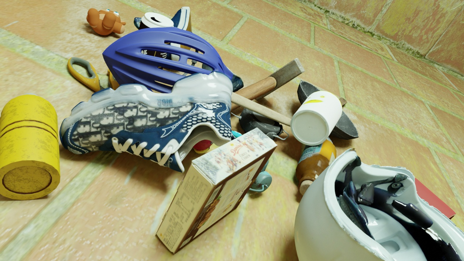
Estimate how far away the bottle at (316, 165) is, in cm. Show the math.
Endpoints: (334, 145), (298, 187)
Physical span: about 10.8 cm
Apparent span = sqrt((334 - 298)^2 + (187 - 145)^2) = 55 px
Focal length: about 330 px
Distance = focal length * physical span / apparent span = 330 * 10.8 / 55 = 64.8 cm
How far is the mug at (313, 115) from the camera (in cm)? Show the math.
Endpoints: (335, 95), (298, 141)
Physical span: about 12.2 cm
Apparent span = sqrt((335 - 298)^2 + (141 - 95)^2) = 59 px
Distance = focal length * physical span / apparent span = 330 * 12.2 / 59 = 68.2 cm
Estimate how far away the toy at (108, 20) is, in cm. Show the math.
Endpoints: (86, 19), (125, 23)
Physical span: about 10.0 cm
Apparent span = sqrt((125 - 86)^2 + (23 - 19)^2) = 39 px
Distance = focal length * physical span / apparent span = 330 * 10.0 / 39 = 84.6 cm
